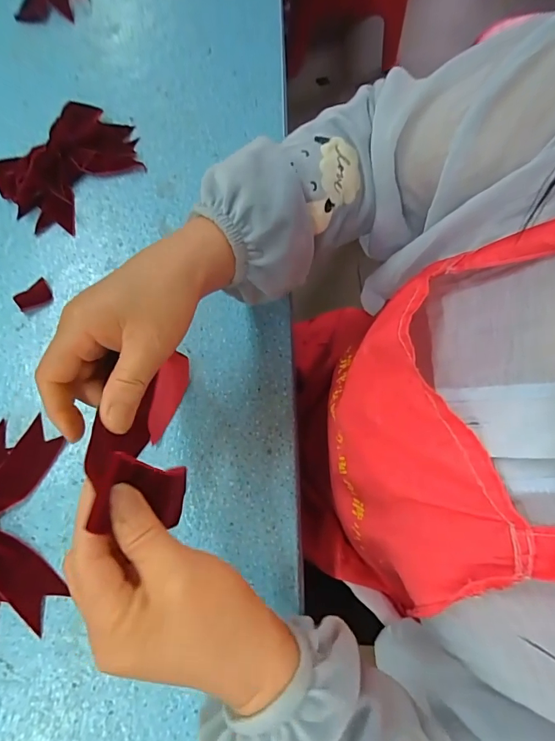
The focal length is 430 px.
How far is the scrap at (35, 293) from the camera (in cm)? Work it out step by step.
Endpoints: (19, 308), (50, 287)
True size ~ 3.7 cm
Size in pixels = sqrt((50 - 19)**2 + (308 - 287)**2) = 37 px
Distance = focal length * true size / size in pixels = 430 * 3.7 / 37 = 43.0 cm
